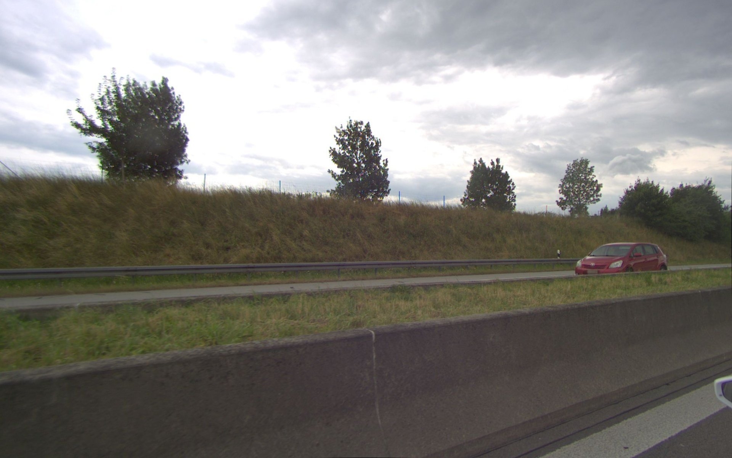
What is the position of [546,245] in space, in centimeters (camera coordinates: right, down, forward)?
(1477, 113, 3111)

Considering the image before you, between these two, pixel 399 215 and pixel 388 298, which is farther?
pixel 399 215

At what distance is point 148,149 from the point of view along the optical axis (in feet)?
75.9

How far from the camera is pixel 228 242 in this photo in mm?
19607

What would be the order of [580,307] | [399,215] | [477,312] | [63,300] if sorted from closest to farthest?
[477,312] < [580,307] < [63,300] < [399,215]

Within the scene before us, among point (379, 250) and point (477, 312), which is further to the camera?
point (379, 250)

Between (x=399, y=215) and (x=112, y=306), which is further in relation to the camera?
(x=399, y=215)

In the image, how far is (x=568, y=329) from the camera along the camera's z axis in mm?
3491

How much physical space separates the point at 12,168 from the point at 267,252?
13.4 m

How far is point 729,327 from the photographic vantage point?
17.1 feet

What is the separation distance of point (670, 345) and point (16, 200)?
23478 mm

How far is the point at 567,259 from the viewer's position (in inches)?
1233

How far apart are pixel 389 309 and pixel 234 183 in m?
23.1

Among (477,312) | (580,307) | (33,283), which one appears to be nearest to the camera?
(477,312)

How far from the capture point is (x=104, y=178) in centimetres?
2065

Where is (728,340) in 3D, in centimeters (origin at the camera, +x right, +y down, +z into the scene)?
(481, 140, 502)

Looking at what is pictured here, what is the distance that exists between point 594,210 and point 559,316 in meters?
50.4

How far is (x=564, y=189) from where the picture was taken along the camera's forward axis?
49.2 m

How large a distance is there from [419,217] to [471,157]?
52.0 feet

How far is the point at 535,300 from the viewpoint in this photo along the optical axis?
413cm

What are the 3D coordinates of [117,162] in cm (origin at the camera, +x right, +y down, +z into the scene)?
(-1601, -424, 2393)

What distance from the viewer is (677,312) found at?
4.61m

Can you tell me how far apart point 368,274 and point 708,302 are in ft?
42.4
